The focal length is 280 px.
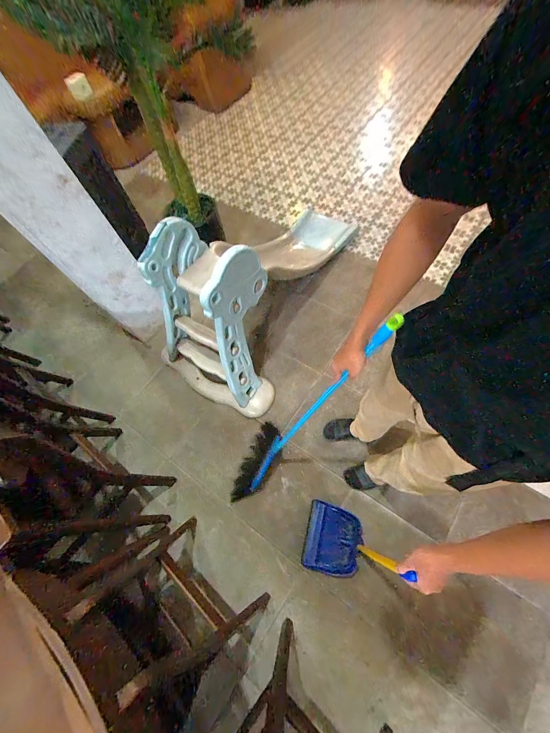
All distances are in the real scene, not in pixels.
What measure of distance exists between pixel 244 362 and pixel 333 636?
111.6cm

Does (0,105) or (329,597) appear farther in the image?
(329,597)

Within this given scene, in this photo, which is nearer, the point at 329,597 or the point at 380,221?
the point at 329,597

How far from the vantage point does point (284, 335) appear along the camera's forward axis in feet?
5.278

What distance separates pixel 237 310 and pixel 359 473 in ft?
2.878

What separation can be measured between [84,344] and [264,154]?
2041 millimetres

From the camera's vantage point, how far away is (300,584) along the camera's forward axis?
1.080 meters

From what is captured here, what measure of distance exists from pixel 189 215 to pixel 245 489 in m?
1.533

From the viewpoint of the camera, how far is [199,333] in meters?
1.276

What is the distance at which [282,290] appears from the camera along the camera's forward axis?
1.638 meters

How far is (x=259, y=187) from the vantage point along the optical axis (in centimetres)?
225.5

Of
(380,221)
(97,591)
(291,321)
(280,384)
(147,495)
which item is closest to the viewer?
(97,591)

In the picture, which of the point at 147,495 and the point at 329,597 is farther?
the point at 147,495

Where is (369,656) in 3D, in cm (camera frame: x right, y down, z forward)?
(33.9, 103.5, 95.5)

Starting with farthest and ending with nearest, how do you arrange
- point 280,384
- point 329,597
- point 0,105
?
1. point 280,384
2. point 329,597
3. point 0,105

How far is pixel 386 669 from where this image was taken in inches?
36.75

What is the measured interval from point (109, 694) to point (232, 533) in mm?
548

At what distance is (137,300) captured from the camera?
152.2 cm

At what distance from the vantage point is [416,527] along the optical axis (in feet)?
3.622

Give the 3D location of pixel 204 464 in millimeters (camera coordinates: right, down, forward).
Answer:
(-328, 465, 1311)

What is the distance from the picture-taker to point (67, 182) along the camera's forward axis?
1.079 m

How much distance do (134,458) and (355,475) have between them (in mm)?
1008

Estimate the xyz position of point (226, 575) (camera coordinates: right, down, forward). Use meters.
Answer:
(-0.185, 0.814, 1.059)
